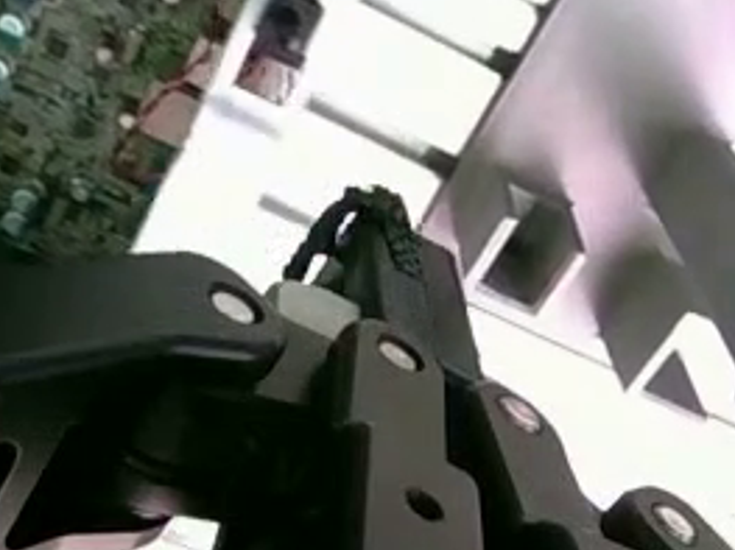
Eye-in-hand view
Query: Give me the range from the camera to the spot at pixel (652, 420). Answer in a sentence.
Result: It's about 0.436 metres away.
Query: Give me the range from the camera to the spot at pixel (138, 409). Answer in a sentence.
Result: It's about 0.108 metres away.
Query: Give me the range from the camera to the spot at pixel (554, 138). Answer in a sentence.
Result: It's about 0.375 metres away.
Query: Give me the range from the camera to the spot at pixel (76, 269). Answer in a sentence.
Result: It's about 0.110 metres away.
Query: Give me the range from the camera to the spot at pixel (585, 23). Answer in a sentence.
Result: It's about 0.358 metres away.
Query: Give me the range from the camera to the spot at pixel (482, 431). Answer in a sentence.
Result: It's about 0.123 metres away.
